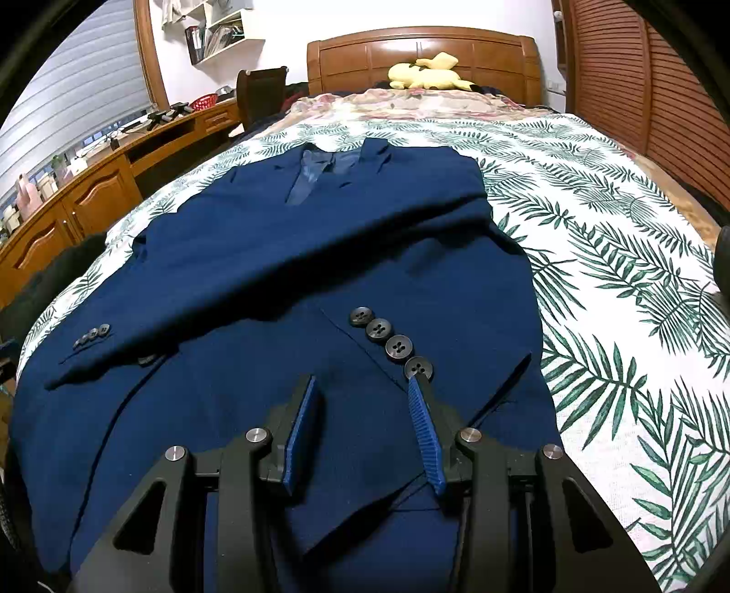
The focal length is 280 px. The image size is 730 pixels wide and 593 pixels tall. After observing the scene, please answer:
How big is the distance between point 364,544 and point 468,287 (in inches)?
5.94

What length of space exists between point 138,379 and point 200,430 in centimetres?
7.0

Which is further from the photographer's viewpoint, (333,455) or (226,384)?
(226,384)

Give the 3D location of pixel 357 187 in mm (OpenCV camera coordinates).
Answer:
(-6, -117, 248)

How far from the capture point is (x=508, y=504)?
0.156 feet

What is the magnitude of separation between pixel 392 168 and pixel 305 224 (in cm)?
14.3

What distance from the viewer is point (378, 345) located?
13.9 centimetres

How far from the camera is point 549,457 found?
0.061 meters

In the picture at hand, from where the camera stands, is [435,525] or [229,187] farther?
[229,187]

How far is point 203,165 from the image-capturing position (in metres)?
0.621

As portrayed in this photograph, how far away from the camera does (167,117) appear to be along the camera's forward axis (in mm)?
964

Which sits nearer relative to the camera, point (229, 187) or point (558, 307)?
point (558, 307)

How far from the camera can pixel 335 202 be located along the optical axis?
0.226 metres

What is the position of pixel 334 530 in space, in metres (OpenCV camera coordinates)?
(-0.010, 0.076, 0.076)

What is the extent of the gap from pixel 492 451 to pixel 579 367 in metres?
0.102

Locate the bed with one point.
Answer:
(616, 256)

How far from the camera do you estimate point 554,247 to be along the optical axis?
200mm

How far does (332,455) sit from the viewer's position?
9.9 centimetres

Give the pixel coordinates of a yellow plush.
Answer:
(429, 71)
